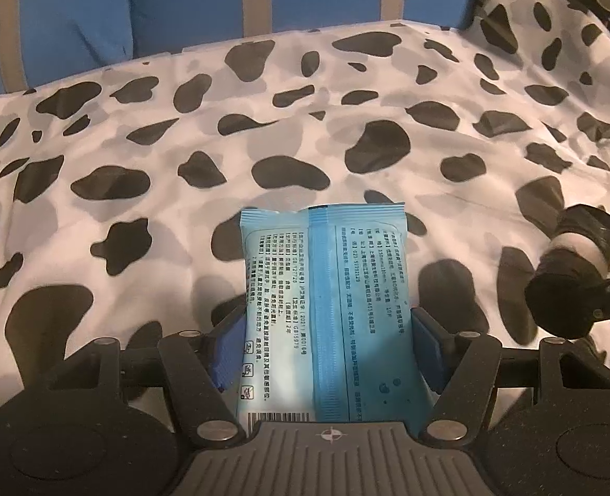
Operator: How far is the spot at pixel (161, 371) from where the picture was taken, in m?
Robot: It's about 0.088 m away.
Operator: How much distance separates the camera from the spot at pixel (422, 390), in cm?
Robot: The spot at pixel (422, 390) sits about 12.2 cm away.
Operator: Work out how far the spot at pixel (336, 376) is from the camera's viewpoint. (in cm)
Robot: Somewhere near 12.9 cm.
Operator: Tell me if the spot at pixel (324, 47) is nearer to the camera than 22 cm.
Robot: no
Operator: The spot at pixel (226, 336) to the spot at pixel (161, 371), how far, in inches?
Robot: About 1.3 in.
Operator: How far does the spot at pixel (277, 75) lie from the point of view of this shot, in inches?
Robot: The depth is 19.7 in.
